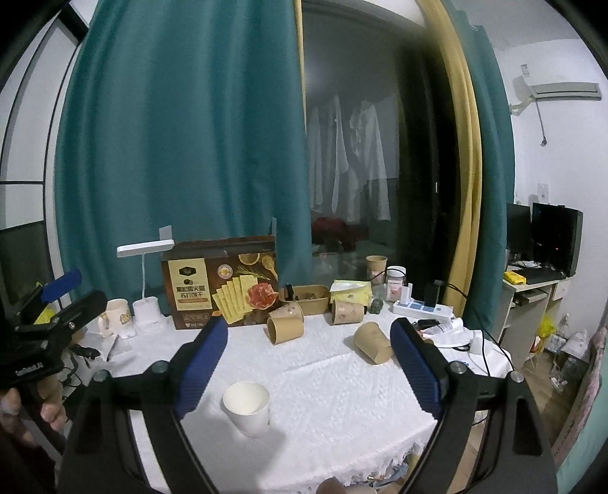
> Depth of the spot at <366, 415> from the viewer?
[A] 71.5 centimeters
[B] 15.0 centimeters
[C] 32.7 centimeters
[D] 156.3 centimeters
C
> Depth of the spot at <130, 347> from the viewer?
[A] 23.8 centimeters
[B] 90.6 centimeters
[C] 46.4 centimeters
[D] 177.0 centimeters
C
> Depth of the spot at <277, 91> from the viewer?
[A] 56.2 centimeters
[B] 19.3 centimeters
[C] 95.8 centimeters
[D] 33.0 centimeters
A
